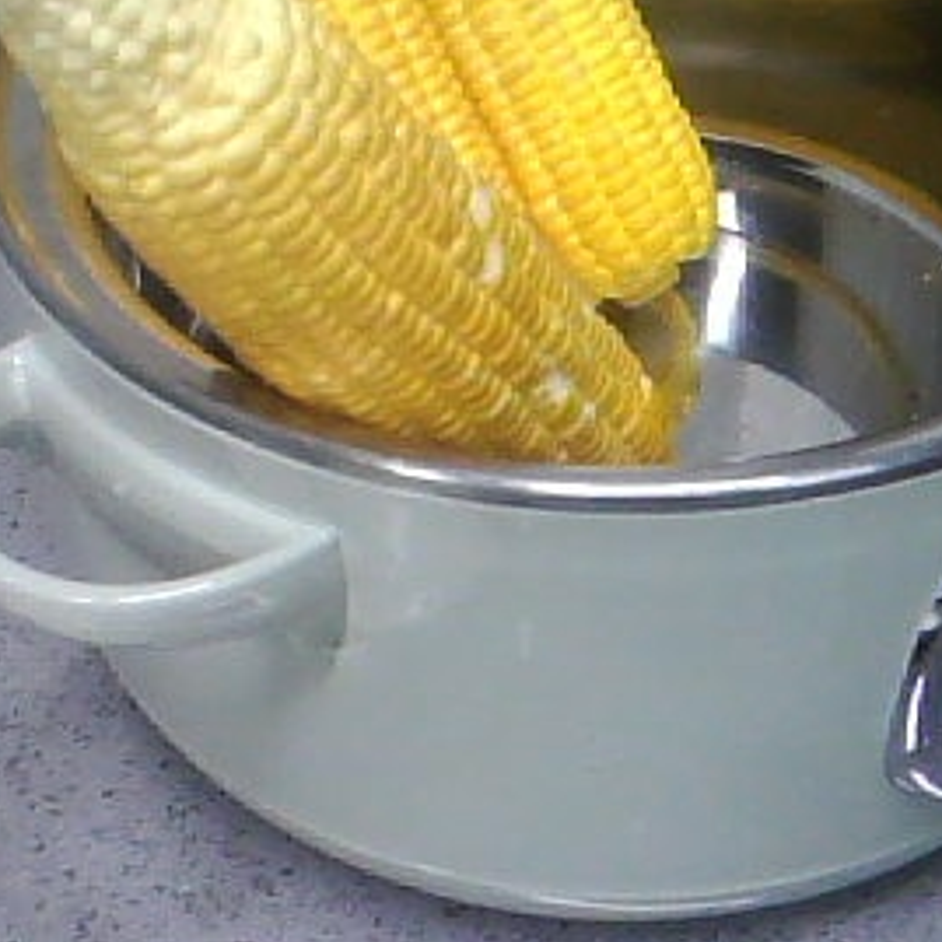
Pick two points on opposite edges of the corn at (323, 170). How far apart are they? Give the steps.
Physical span ≈ 4.1 cm
Opposite edges: (192, 304), (399, 94)
Span in pixels = √((399 - 192)² + (304 - 94)²) = 295 px
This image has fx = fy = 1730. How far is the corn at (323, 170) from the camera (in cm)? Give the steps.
Distance = focal length × physical span / span in pixels = 1730 × 4.1 / 295 = 24.0 cm
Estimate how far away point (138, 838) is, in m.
0.369
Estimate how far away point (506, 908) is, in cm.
32.4
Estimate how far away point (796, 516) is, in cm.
24.8
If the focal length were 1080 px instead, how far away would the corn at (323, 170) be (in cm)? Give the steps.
Distance = focal length × physical span / span in pixels = 1080 × 4.1 / 295 = 15.0 cm
